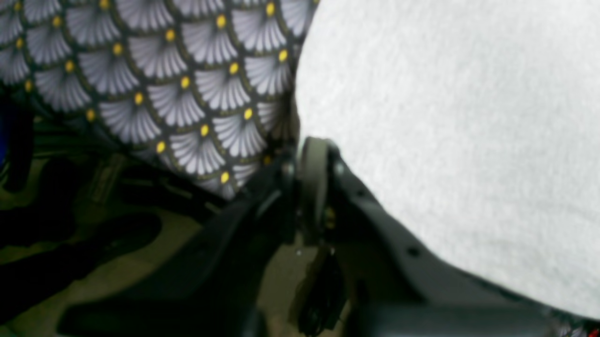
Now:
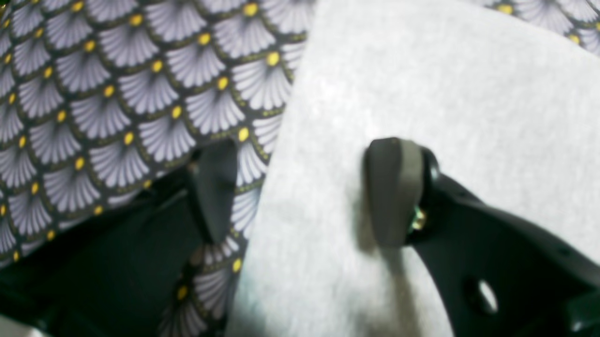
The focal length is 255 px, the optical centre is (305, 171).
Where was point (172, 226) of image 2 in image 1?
on the gripper
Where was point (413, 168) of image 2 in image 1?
moved
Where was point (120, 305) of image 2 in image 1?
on the gripper
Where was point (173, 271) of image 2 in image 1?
on the gripper
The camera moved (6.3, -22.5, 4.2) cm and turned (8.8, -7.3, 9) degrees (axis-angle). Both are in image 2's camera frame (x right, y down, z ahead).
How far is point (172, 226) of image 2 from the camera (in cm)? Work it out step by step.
In image 1: it moves with the camera, so can't triangulate
Depth by eye ~ 7.4 cm
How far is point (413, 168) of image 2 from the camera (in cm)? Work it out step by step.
In image 1: it moved, so can't triangulate
Depth by eye ~ 7.8 cm
